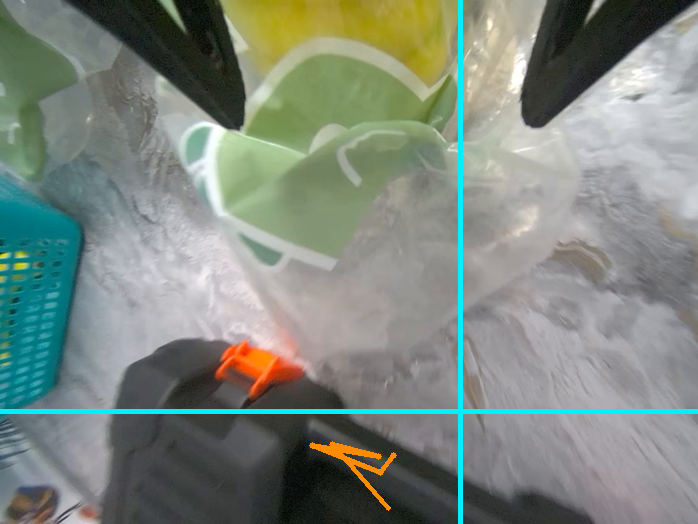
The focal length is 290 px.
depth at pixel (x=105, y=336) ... 0.329 meters.
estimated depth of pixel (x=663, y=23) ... 0.055 meters.
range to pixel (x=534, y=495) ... 0.145 meters.
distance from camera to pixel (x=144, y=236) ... 0.304 meters.
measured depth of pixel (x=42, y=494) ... 0.379 meters.
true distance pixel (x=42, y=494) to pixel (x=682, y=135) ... 0.658 meters.
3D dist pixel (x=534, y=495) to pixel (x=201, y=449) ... 0.179 meters.
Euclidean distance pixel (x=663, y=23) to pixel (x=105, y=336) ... 0.431 meters.
